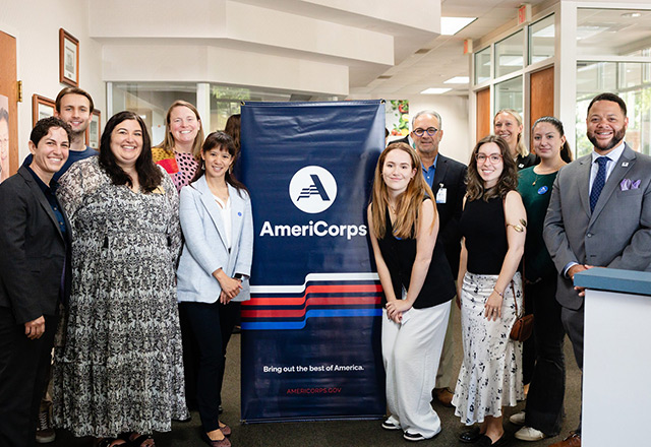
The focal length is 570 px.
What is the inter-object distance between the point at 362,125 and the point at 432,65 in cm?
971

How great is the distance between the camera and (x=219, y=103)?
21.1 ft

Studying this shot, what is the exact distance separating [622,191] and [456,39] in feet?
26.2

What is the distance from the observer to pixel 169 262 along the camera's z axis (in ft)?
8.77

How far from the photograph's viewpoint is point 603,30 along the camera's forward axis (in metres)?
7.48

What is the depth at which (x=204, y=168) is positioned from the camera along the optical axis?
114 inches

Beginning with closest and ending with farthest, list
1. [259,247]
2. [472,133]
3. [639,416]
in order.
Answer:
[639,416]
[259,247]
[472,133]

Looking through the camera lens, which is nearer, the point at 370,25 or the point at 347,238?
the point at 347,238

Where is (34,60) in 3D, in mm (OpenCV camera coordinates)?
(-2144, -1201, 4211)

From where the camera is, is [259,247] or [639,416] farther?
[259,247]

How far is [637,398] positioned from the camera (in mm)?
1646

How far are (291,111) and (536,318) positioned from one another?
67.3 inches

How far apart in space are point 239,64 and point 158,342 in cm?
442

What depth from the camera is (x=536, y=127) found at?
3.26 meters

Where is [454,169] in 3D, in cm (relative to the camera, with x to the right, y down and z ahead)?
(77, -33, 343)

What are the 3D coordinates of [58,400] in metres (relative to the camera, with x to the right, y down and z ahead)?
(-1.22, 0.81, 2.62)

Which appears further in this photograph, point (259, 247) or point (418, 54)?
point (418, 54)

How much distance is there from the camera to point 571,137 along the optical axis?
738 centimetres

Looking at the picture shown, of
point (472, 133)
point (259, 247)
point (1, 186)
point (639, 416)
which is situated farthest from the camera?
point (472, 133)

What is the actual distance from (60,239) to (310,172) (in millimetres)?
1258

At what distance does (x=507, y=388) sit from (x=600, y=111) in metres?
1.37

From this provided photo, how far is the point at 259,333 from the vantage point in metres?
3.07

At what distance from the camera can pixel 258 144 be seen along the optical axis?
303 centimetres
